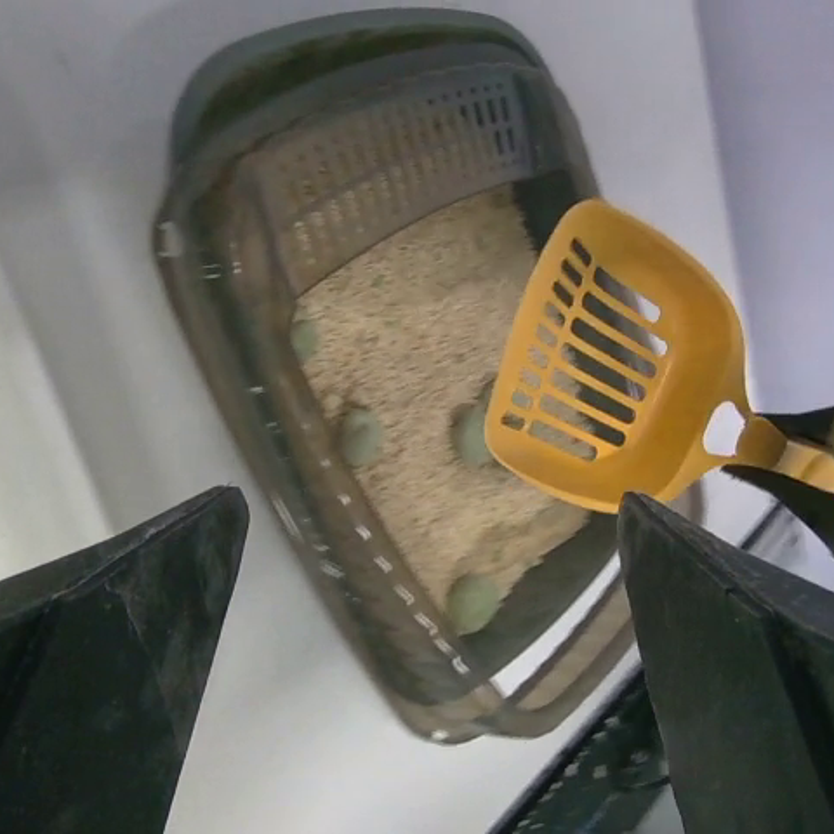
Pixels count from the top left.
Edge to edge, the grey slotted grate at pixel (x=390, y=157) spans 58 millimeters.
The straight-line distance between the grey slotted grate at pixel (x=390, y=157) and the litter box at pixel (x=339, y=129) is 29 millimeters.
